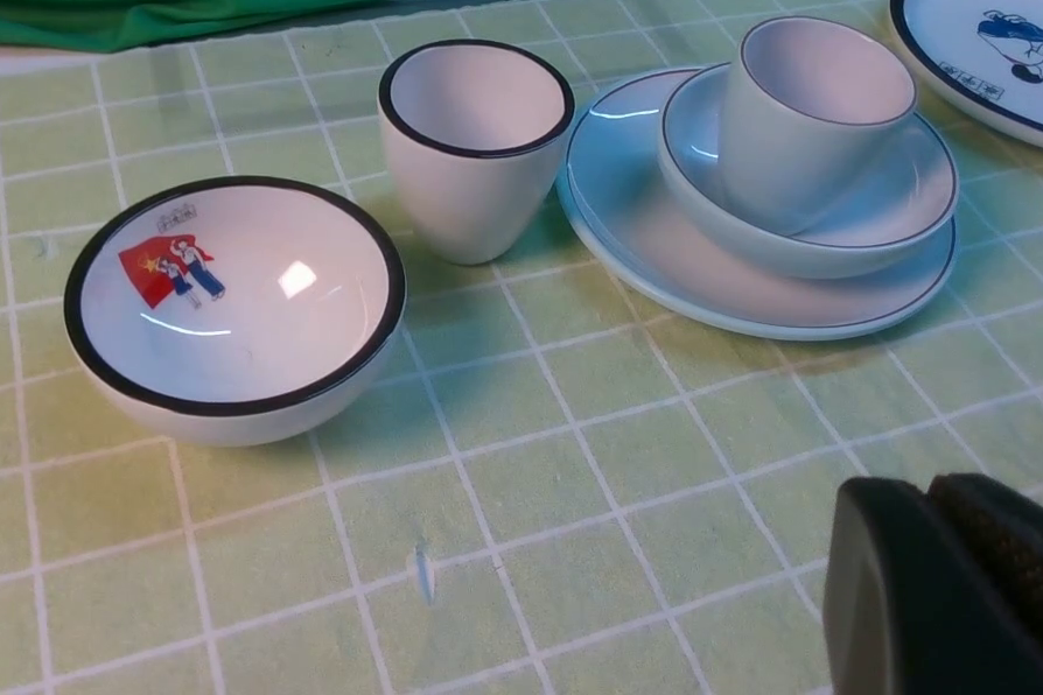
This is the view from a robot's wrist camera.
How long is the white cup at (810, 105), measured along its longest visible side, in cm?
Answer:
~9.1 cm
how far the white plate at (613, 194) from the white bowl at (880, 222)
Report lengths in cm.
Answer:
~11.5 cm
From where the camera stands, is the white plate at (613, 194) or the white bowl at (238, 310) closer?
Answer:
The white bowl
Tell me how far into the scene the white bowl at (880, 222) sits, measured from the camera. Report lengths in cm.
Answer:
~44.0 cm
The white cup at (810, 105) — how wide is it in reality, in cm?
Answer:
~6.5 cm
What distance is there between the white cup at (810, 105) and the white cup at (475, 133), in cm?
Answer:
~14.2 cm
